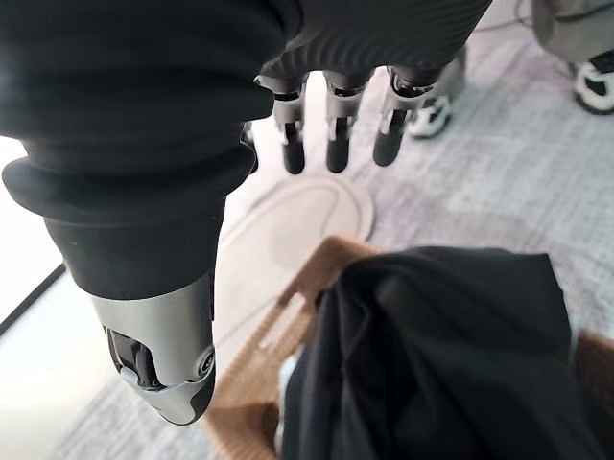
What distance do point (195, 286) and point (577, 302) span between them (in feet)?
1.851

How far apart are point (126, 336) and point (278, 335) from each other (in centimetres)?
34.9

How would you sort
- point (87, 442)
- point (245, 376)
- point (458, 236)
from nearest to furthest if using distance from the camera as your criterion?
point (245, 376) < point (458, 236) < point (87, 442)

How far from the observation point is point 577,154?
1.780ft

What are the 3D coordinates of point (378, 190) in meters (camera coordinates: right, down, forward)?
(0.211, -0.133, 0.756)

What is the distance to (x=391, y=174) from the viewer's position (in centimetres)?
76.1

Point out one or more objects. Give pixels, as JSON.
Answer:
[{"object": "black garment", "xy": [451, 354]}]

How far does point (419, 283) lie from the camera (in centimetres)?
24.2

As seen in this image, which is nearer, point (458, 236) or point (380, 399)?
point (380, 399)

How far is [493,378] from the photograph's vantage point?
20.3 centimetres

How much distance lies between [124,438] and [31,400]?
62.9 cm

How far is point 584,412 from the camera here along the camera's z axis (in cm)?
19.8

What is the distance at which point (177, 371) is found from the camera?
93 mm

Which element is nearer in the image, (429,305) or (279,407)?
(429,305)

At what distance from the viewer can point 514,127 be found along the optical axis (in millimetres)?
646

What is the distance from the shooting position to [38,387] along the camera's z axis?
106.6 centimetres

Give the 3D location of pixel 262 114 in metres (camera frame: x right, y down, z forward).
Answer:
(-0.007, -0.029, 0.067)

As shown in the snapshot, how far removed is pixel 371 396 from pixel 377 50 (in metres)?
0.206
